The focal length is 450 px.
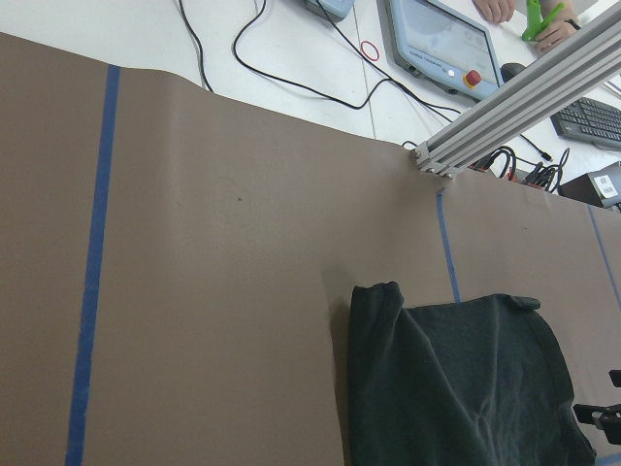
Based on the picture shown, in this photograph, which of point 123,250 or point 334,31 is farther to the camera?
point 334,31

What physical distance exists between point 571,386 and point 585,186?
1.777ft

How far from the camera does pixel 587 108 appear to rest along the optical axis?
3.967 ft

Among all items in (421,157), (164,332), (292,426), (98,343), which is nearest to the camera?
(98,343)

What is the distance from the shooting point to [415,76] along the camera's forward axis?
0.862 metres

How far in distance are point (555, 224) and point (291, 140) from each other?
1.583 feet

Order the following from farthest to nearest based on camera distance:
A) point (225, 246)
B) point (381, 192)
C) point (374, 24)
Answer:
point (374, 24) > point (381, 192) > point (225, 246)

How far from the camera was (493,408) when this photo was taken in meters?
0.485

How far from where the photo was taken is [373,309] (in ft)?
1.377

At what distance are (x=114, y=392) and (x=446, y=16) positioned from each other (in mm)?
968

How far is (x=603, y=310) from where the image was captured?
709 millimetres

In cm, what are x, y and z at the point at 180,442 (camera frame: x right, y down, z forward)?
(-9.5, 15.0, 32.8)

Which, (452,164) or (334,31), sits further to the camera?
(334,31)

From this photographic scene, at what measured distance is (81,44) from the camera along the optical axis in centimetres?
52.2

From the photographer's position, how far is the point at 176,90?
43.3 cm

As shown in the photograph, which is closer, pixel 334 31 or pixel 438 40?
pixel 334 31

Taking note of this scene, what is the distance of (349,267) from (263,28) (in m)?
0.429

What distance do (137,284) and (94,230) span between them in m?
0.053

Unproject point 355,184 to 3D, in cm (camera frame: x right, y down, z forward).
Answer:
(5.1, -5.8, 51.7)

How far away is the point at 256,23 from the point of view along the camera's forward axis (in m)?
0.687

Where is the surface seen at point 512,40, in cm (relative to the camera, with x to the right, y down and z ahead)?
(52.7, -51.0, 117.6)

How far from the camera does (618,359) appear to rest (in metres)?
0.681

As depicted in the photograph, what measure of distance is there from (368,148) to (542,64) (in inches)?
7.91
